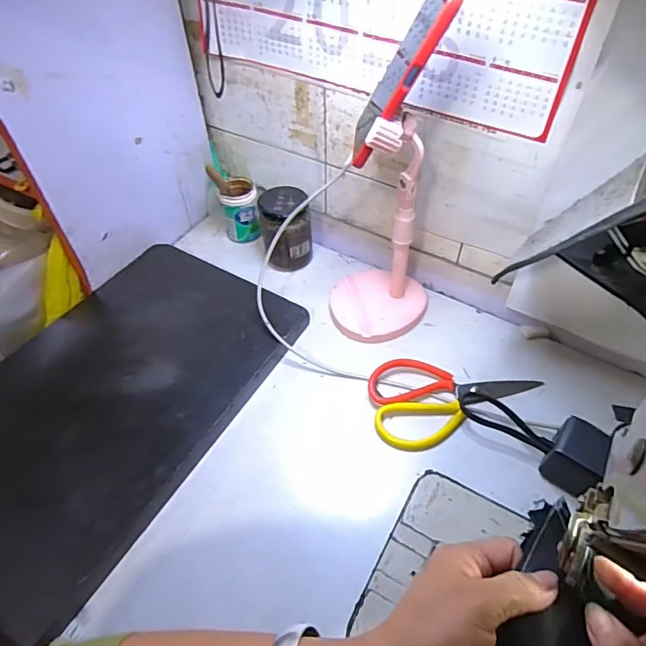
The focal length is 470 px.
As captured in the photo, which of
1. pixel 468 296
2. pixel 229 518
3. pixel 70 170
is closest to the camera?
pixel 229 518

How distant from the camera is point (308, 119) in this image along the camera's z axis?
602mm

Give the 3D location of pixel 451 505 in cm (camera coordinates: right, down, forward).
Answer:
(12.7, 18.0, 45.6)

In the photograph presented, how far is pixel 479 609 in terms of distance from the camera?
22.2 centimetres

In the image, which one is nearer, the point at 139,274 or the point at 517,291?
the point at 517,291

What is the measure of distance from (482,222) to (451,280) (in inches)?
4.05

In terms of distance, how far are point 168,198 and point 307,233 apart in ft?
0.681

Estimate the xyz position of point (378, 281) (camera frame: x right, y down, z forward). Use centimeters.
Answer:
(7.6, -5.5, 63.2)

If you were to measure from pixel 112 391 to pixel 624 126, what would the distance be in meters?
0.556

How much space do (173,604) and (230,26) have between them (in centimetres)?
60.8

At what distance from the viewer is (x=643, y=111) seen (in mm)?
382

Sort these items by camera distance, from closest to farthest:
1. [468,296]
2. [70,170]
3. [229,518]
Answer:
[229,518] → [70,170] → [468,296]

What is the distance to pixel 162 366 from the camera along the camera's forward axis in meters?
0.553

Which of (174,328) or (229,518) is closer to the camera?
(229,518)

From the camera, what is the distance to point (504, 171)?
499 millimetres

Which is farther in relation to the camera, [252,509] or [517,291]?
[517,291]

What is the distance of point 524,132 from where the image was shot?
459mm

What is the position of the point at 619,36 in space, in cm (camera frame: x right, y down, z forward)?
(23.4, -22.6, 35.5)

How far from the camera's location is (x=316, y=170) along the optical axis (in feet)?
2.132

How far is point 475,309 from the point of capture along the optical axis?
625mm

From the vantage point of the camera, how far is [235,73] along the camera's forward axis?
0.613m

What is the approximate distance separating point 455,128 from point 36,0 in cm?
41.9

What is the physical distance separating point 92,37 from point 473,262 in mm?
498
